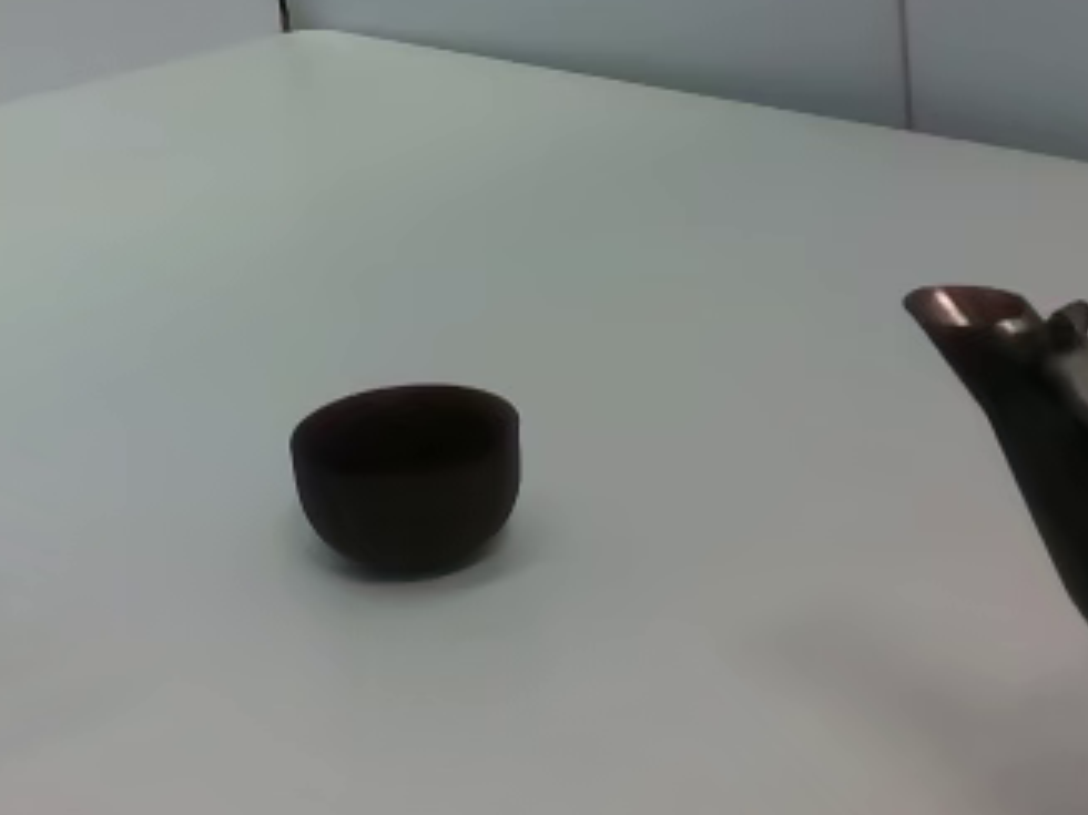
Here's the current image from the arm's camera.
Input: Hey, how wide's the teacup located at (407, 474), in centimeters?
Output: 5
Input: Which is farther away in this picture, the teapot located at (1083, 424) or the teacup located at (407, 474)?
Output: teacup
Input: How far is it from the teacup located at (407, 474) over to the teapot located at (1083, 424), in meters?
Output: 0.20
